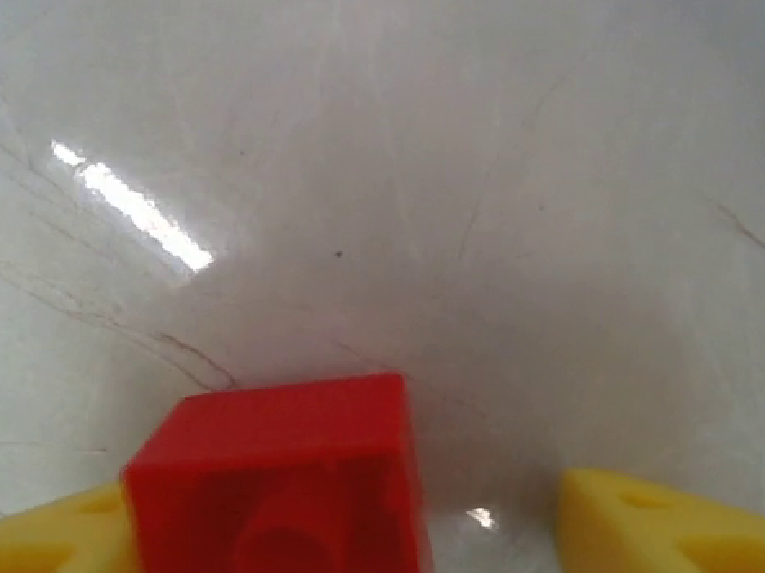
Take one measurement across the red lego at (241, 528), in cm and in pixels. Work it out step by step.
True size ~ 3.2 cm
Endpoints: (138, 540), (419, 510)
Size in pixels = sqrt((419 - 138)**2 + (540 - 510)**2) = 283 px
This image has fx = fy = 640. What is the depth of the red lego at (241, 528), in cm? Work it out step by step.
Depth = focal length * true size / size in pixels = 640 * 3.2 / 283 = 7.2 cm
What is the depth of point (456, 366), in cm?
8.9
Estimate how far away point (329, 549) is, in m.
0.067
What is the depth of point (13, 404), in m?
0.097
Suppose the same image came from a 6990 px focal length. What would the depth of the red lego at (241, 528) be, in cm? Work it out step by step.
Depth = focal length * true size / size in pixels = 6990 * 3.2 / 283 = 79.0 cm
